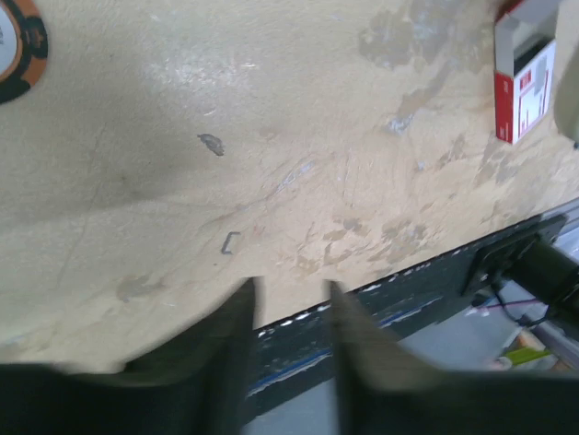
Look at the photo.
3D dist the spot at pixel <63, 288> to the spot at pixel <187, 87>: 9.7 cm
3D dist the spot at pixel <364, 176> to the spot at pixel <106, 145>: 14.0 cm
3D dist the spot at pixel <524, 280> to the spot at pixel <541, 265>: 2.6 cm
